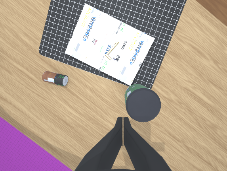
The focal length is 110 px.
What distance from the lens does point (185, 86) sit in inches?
12.61

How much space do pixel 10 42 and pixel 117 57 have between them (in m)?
0.338

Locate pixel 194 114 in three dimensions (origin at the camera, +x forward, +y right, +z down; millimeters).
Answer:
(326, 248, 89)

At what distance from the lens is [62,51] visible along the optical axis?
339mm

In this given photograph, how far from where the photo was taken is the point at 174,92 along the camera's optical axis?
12.78 inches

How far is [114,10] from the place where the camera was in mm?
316

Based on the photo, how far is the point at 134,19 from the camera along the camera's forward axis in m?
0.314

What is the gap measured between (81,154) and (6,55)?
39.8 cm

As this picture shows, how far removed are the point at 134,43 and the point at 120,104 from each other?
181 mm

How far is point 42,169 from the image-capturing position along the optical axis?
1308mm

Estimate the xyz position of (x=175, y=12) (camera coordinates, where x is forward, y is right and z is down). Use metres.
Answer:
(0.303, 0.173, -0.202)

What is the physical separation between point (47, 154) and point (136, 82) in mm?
1513

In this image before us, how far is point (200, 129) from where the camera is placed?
32.9cm

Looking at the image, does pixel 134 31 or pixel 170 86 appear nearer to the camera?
pixel 134 31

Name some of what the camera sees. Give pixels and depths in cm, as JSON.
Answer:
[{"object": "book", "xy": [102, 38], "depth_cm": 30.3}, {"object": "hex key", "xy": [111, 50], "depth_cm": 29.9}, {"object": "battery", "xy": [55, 78], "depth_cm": 31.6}, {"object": "can", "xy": [142, 103], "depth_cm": 22.5}]

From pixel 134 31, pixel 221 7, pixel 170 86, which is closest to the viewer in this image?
pixel 134 31

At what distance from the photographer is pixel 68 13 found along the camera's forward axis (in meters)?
0.327

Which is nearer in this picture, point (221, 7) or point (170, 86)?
point (170, 86)
